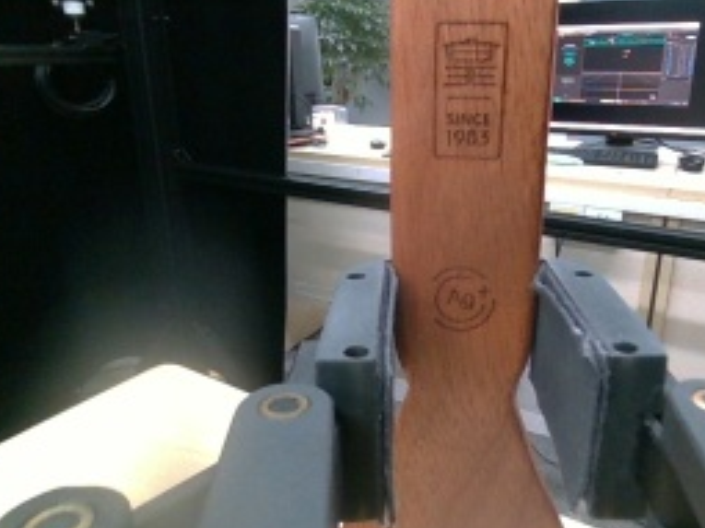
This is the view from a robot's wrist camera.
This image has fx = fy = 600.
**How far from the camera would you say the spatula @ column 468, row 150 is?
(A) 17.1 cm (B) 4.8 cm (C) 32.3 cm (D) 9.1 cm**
(D)

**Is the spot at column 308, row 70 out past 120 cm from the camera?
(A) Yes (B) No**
(A)

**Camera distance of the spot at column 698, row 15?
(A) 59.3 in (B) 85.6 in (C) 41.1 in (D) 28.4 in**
(A)

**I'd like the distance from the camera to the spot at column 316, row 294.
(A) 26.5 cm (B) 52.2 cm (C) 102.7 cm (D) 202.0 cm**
(D)

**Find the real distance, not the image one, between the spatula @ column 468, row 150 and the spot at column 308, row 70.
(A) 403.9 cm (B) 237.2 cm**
(B)

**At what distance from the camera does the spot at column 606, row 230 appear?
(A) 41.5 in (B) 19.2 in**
(A)

